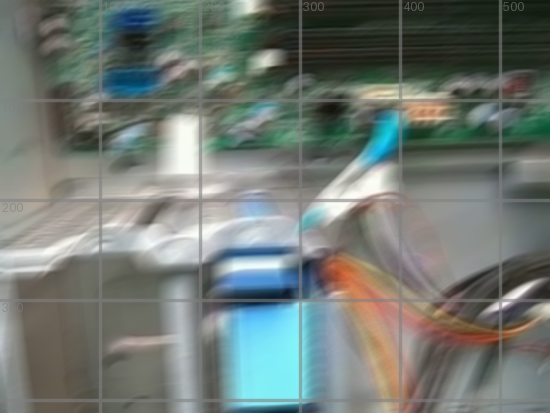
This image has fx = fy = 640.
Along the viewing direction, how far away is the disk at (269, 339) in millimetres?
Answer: 157
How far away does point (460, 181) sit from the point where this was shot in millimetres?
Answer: 320
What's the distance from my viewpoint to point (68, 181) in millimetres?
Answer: 295
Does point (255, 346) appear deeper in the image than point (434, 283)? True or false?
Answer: false
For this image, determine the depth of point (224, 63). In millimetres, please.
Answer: 287
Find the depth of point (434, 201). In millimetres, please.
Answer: 321
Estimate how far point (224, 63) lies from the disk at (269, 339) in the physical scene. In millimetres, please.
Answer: 163
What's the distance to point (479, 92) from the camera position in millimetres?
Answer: 295
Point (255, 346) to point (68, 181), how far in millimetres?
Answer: 172
